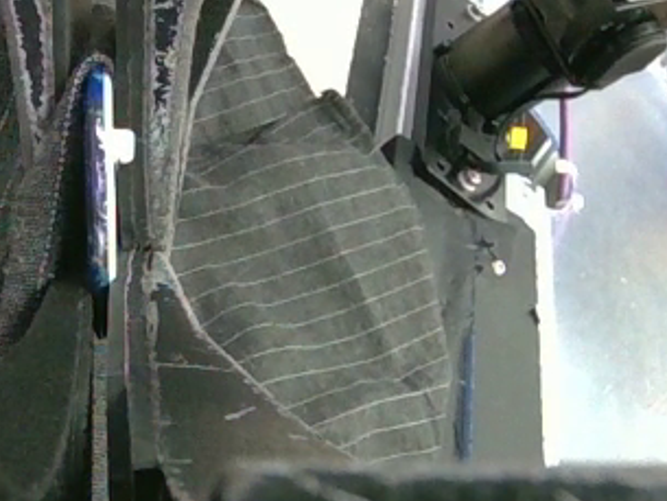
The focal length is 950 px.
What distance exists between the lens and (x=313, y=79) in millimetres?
535

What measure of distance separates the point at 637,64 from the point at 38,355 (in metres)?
0.517

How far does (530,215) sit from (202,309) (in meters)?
0.302

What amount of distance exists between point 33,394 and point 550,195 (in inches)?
23.65

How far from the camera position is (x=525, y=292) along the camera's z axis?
1.907 ft

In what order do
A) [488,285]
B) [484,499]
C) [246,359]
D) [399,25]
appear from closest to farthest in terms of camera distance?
[484,499] → [246,359] → [488,285] → [399,25]

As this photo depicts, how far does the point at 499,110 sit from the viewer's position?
0.612 m

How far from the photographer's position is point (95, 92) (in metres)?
0.130

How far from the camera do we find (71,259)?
0.130 m

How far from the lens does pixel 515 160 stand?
0.633 m

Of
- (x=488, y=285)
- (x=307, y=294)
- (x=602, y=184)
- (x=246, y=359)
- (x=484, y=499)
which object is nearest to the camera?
(x=484, y=499)

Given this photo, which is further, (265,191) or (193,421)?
(265,191)

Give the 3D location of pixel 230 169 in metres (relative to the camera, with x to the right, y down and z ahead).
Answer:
(-0.047, -0.037, 0.430)

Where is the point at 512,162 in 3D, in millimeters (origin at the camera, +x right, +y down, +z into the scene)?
(108, -56, 630)

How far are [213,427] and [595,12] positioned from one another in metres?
0.496

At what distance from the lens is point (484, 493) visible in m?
0.037

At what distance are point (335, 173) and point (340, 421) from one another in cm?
13.1

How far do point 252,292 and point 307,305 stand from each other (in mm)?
28

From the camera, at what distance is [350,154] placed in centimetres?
47.9

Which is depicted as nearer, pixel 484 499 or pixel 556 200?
pixel 484 499

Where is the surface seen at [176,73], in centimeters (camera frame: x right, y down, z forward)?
(-2.3, -2.5, 13.3)

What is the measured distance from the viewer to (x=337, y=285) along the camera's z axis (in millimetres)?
432
